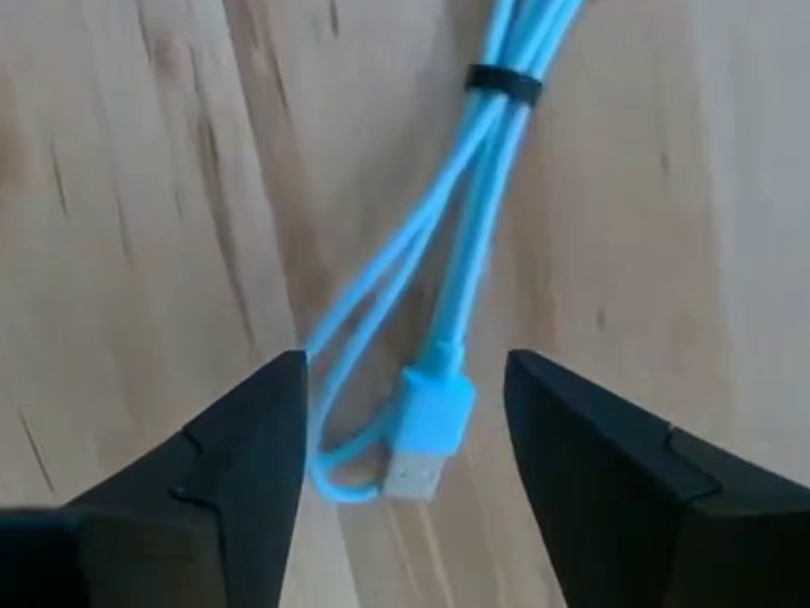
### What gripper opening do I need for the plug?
Approx. 1.4 cm.

